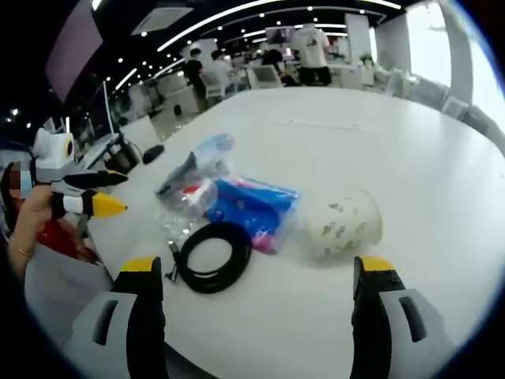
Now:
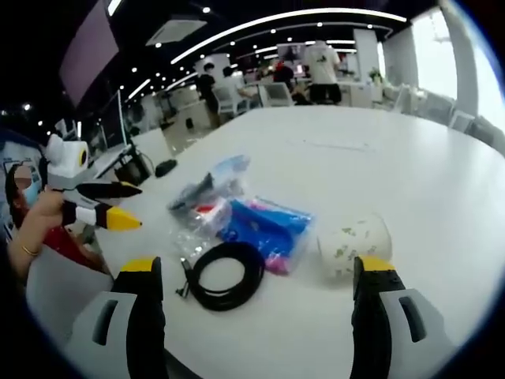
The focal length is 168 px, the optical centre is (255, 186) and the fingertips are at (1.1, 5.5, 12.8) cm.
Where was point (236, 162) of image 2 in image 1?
[219, 141]
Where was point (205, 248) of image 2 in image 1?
[192, 229]
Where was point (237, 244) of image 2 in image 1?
[224, 224]
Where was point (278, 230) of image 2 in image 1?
[265, 208]
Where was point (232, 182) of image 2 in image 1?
[217, 163]
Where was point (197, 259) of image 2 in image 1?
[185, 241]
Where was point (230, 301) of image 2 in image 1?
[218, 282]
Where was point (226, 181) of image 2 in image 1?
[210, 161]
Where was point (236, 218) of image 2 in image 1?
[222, 197]
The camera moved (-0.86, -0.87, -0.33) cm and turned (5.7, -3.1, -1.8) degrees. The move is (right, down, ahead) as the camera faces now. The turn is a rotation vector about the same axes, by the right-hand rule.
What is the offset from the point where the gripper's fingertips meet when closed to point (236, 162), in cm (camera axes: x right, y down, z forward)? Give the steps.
Match in image 1: (219, 141)
Lens distortion: small
Corrected for the turn = (219, 141) rotated by (-5.7, 3.1, 1.8) degrees = (230, 158)
Disparity in x = 230 - 236 = -6 px, too small to triangulate
Estimated depth ≈ 27.2 cm
Right of the camera ≈ -3.2 cm
Down from the camera ≈ -4.0 cm
From the fingertips = (right, down, depth) - fingertips = (-3.2, -4.0, 27.2) - (1.1, 5.5, 12.8) = (-4.3, -9.5, 14.4) cm
Between the fingers? no
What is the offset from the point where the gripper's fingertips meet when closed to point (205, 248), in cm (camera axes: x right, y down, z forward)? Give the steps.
Match in image 1: (192, 229)
Lens distortion: small
Corrected for the turn = (192, 229) rotated by (-5.7, 3.1, 1.8) degrees = (199, 244)
Disparity in x = 199 - 205 = -6 px, too small to triangulate
Estimated depth ≈ 25.2 cm
Right of the camera ≈ -8.2 cm
Down from the camera ≈ 10.1 cm
From the fingertips = (right, down, depth) - fingertips = (-8.2, 10.1, 25.2) - (1.1, 5.5, 12.8) = (-9.3, 4.6, 12.4) cm
Between the fingers? no
